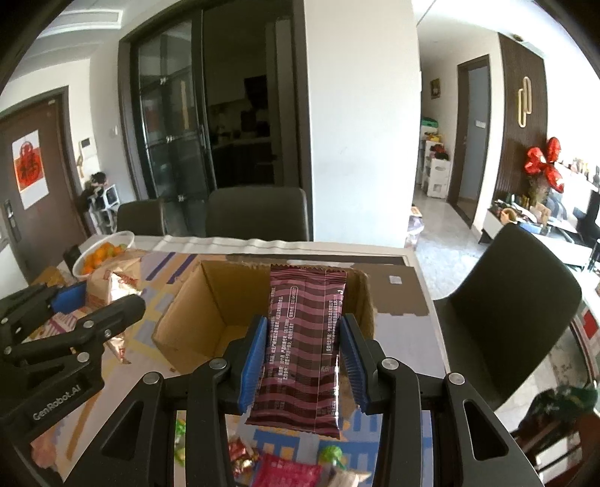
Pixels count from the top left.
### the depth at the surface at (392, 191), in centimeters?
About 121.7 centimeters

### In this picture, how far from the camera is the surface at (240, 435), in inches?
About 9.2 inches

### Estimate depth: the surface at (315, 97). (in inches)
About 39.1 inches

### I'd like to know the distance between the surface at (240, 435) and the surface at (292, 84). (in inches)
About 59.4 inches

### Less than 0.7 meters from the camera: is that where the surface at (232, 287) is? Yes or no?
Yes

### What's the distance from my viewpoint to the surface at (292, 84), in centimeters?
About 107.0 centimeters

